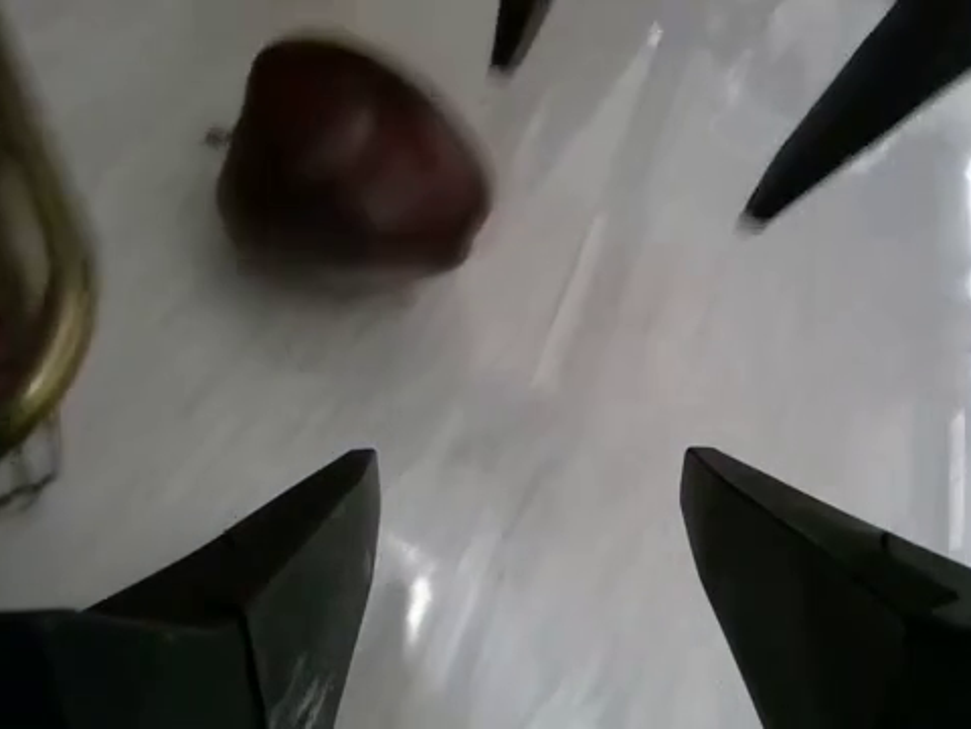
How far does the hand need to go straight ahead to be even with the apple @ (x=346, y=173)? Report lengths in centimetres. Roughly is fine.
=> 7 centimetres
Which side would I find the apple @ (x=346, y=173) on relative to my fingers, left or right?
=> left
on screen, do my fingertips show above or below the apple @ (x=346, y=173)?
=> below
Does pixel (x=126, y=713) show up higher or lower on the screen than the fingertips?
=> lower
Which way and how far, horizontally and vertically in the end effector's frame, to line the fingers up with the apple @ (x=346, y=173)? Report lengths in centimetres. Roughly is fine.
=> left: 4 centimetres; up: 4 centimetres
